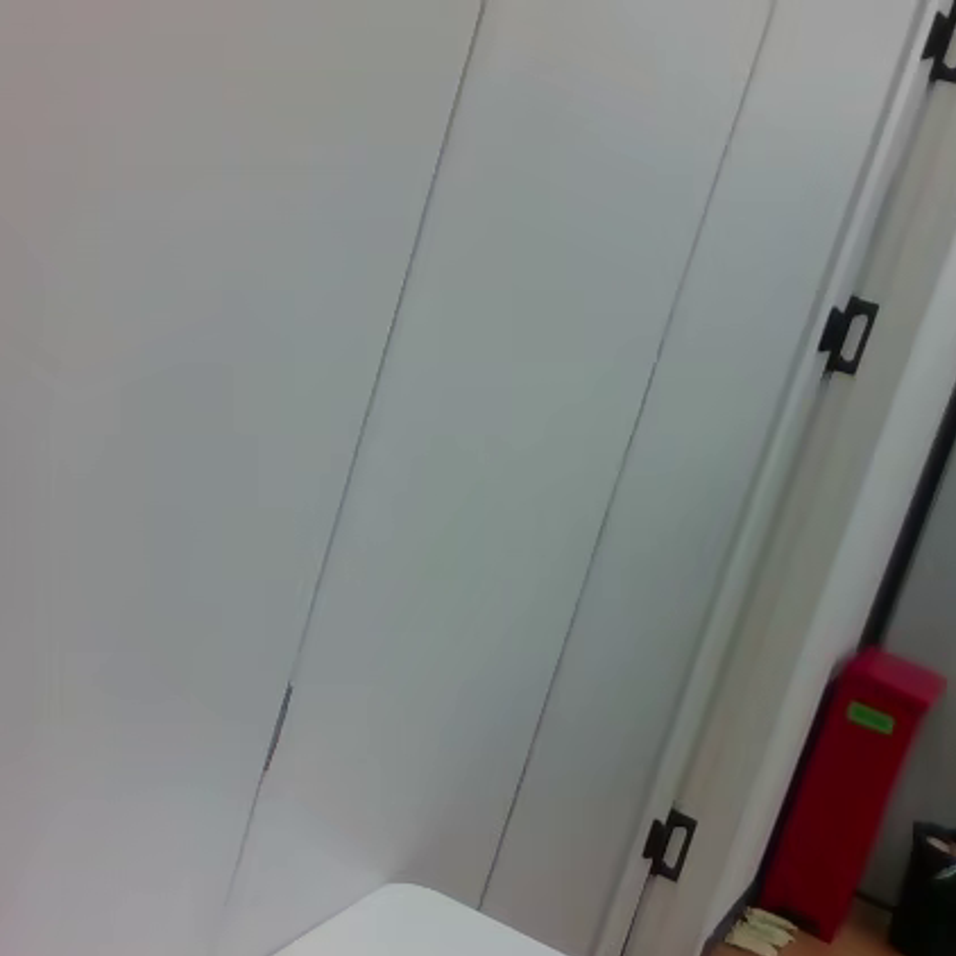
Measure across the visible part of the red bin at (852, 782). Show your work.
Physical size ≈ 63.8 cm
Opposite edges: (788, 916), (898, 658)
Size in pixels = √((898 - 788)² + (916 - 658)²) = 280 px
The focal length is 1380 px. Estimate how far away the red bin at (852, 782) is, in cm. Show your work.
Depth = focal length · physical size / size in pixels = 1380 · 63.8 / 280 = 314.4 cm
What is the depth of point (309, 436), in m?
0.553
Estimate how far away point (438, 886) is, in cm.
92.4
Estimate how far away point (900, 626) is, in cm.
326.5
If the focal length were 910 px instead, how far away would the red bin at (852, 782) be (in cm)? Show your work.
Depth = focal length · physical size / size in pixels = 910 · 63.8 / 280 = 207.3 cm
